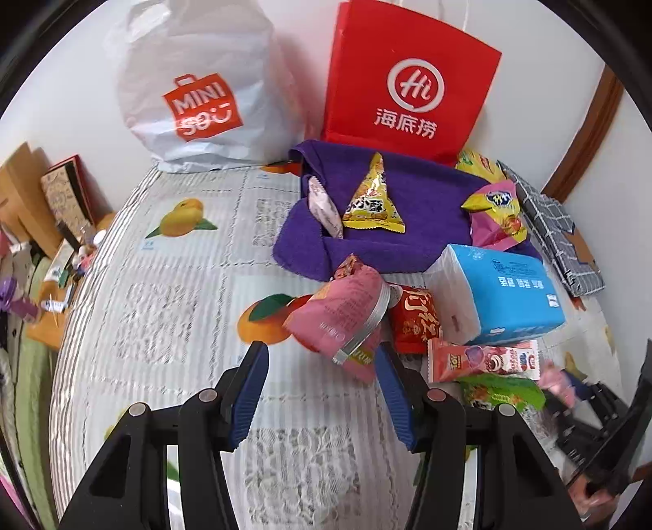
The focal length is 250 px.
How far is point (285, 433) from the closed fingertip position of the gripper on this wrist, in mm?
75

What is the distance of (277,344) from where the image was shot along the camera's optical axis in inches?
7.39

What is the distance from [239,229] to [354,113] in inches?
8.96

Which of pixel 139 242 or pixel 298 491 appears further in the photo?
pixel 139 242

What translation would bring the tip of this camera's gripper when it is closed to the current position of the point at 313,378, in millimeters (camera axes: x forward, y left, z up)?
(45, 6, -36)

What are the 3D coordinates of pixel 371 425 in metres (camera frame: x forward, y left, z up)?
(0.160, -0.036, -0.103)

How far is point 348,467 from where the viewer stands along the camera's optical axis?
137 mm

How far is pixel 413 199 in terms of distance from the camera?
0.321 meters

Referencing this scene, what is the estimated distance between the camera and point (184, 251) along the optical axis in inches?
8.87

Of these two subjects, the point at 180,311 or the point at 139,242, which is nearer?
the point at 180,311

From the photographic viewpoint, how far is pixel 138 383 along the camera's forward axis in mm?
147

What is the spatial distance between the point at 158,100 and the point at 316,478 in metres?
0.417

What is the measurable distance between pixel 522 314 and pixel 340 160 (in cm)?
30.4

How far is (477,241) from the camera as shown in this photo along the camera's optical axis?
10.69 inches

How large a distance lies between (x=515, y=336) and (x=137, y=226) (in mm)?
417

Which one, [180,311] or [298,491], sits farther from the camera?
[180,311]

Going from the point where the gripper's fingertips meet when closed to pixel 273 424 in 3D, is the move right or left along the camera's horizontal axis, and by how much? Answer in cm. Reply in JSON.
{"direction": "left", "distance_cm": 3.3}

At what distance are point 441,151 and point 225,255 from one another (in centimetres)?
35.2

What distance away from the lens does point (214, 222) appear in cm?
25.2

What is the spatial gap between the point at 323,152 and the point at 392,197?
0.383 feet

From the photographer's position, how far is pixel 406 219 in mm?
290

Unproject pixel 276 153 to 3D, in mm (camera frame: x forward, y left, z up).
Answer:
(315, 63, 183)

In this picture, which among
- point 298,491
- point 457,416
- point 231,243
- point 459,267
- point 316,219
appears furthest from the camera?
point 231,243

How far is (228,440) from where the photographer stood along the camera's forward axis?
0.204ft

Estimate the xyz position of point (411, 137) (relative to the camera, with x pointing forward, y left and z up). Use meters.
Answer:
(0.314, -0.135, 0.220)

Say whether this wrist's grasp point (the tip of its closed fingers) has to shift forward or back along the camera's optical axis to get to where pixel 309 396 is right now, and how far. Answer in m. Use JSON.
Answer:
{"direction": "forward", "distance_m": 0.037}

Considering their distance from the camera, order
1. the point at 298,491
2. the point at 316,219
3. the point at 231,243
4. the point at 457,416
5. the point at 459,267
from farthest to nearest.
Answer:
the point at 231,243 → the point at 316,219 → the point at 459,267 → the point at 298,491 → the point at 457,416
